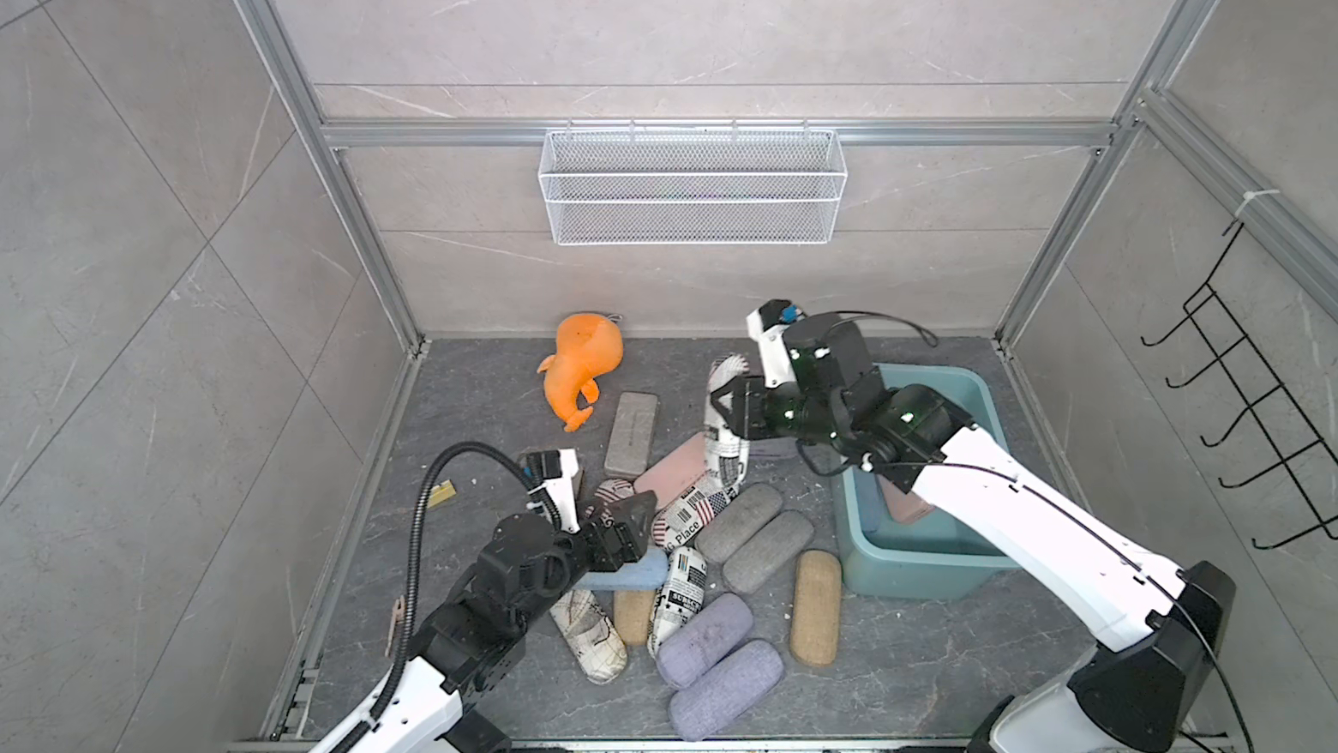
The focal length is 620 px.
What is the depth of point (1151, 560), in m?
0.443
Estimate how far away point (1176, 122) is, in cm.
82.3
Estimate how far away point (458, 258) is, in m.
1.129
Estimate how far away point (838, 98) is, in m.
0.913
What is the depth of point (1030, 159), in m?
0.992
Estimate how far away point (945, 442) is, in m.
0.506
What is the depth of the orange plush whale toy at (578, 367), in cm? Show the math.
Real size ~ 21.0 cm
Opposite edges: (556, 421), (599, 313)
Apparent size = sqrt((599 - 556)**2 + (421 - 313)**2) = 116 px
Distance = focal length * real size / apparent size = 620 * 21.0 / 116 = 112.2 cm
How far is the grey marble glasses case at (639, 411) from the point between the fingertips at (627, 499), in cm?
33.1
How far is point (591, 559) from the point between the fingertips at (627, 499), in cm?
10.8
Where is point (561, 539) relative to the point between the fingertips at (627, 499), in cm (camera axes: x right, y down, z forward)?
-6.1, 2.5, -10.2
